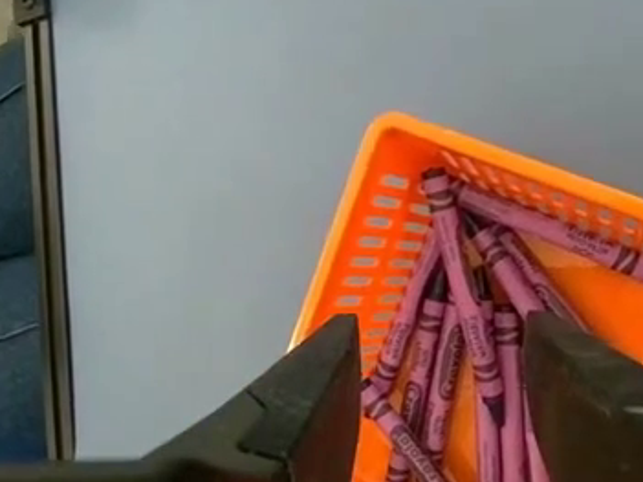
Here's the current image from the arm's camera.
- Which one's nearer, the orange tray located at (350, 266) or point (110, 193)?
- the orange tray located at (350, 266)
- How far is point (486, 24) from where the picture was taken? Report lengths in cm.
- roughly 21.6 centimetres
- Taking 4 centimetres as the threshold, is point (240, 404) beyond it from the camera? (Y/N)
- Y
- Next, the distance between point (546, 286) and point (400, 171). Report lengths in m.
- roughly 0.064 metres
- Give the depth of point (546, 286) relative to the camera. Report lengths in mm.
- roughly 195 millimetres
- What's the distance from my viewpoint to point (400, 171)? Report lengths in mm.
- roughly 189 millimetres
